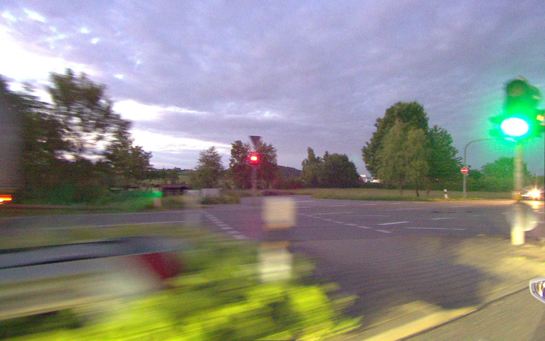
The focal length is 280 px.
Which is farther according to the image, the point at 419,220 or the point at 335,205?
the point at 335,205

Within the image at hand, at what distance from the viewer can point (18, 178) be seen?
839 centimetres

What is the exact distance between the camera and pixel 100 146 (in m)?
17.1

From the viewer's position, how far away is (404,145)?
30.7 m

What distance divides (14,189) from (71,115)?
7450 millimetres

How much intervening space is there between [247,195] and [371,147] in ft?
58.8

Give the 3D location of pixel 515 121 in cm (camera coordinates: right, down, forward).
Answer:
(499, -102, 579)

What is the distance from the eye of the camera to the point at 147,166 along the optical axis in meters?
62.8

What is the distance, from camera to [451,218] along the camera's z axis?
11.4 metres

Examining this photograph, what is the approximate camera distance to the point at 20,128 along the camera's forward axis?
8471mm

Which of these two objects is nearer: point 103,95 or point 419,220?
point 419,220

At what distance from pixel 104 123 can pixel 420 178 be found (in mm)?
29989

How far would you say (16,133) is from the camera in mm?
8138

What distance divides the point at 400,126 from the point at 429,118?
7.90 meters

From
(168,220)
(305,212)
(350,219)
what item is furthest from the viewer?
(305,212)

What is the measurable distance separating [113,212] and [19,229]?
4.48 m

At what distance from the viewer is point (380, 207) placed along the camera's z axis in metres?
16.8

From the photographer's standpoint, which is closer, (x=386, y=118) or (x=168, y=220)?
(x=168, y=220)

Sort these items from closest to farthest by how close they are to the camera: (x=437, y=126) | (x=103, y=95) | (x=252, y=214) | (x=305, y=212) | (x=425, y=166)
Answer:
(x=252, y=214)
(x=305, y=212)
(x=103, y=95)
(x=425, y=166)
(x=437, y=126)

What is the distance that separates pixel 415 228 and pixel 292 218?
14.0ft

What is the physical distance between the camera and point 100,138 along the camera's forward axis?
14.8 m

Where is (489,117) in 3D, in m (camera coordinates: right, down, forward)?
(4.86, -1.19, 6.31)

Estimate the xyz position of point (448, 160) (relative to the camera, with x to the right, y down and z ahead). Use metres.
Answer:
(20.93, -1.35, 33.70)
